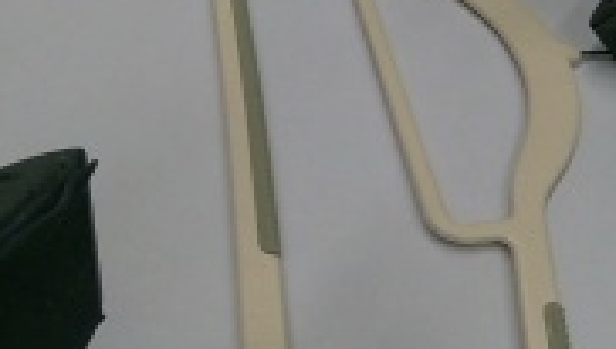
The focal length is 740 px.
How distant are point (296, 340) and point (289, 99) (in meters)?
0.088

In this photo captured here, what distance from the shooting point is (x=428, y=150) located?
0.233 m

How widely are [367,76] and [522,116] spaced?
0.180 feet

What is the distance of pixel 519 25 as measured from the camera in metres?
0.275

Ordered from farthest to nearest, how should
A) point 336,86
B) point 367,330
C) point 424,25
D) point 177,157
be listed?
point 424,25
point 336,86
point 177,157
point 367,330

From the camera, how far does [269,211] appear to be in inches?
8.40

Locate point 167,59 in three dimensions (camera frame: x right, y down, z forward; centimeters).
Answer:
(-4.9, -4.0, 25.6)

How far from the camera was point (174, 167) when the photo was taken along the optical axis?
0.224 m

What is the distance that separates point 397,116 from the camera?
241 mm

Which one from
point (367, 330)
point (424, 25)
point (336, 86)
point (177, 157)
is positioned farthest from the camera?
point (424, 25)

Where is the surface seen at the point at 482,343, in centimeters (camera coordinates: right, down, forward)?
(4.5, 4.3, 18.9)

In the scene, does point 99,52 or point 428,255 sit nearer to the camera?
point 428,255

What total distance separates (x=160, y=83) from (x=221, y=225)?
64mm

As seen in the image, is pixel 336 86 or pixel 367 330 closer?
pixel 367 330

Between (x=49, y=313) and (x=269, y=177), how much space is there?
139 mm

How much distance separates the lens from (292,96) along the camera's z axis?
24.7 cm

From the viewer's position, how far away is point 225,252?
20.5 cm

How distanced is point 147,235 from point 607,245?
13.2 centimetres

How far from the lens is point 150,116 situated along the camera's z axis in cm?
23.8

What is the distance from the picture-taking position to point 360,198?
22.0 cm

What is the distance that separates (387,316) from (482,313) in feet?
0.084

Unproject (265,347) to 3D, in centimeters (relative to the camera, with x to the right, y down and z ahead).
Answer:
(-1.0, 4.3, 18.5)

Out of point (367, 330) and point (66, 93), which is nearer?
point (367, 330)
